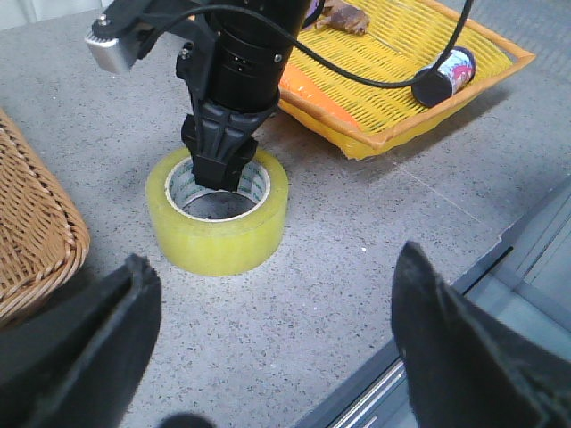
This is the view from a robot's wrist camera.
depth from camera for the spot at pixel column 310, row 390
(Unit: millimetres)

283 millimetres from the camera.

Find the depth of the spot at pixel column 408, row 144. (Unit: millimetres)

About 472 millimetres from the camera.

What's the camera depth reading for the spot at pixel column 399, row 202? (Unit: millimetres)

About 408 millimetres.

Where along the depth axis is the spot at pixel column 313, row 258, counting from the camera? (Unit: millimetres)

Somewhere near 358 millimetres.

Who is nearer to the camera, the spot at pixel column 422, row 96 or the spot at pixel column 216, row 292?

That would be the spot at pixel column 216, row 292.

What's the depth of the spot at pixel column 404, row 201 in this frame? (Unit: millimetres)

That's 410 millimetres.

